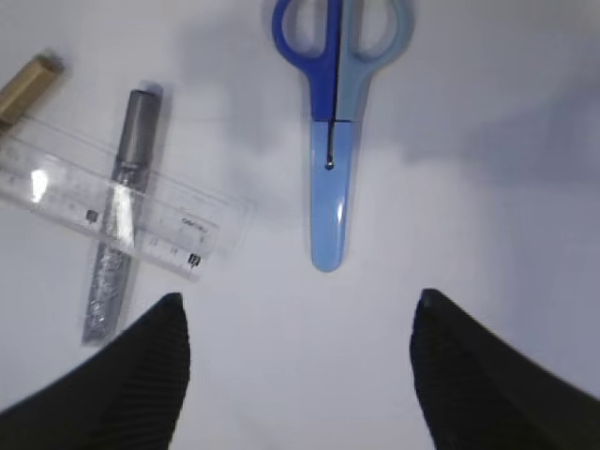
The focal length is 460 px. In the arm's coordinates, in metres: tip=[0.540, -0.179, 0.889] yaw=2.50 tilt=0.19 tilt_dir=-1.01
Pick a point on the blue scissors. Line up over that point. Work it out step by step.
Blue scissors: at (334, 140)
Where the gripper would land: (329, 197)
Gap right in the image ≈ 0.001 m
Gap up in the image ≈ 0.025 m
Image right, in the arm's axes = (cos(yaw), sin(yaw)) = (cos(2.50), sin(2.50)) = (-0.801, 0.598)
Image up, in the arm's axes = (-sin(yaw), cos(yaw)) = (-0.598, -0.801)
Move = gap right × image right + gap up × image up = 0.001 × (-0.801, 0.598) + 0.025 × (-0.598, -0.801) = (-0.016, -0.019) m
New position = tip + move = (0.540, -0.179) + (-0.016, -0.019) = (0.524, -0.198) m
Distance to move = √((-0.016)² + (-0.019)²) = 0.025 m
Lined up before moving (within 0.02 m)? 0.025 ≥ 0.02, so no
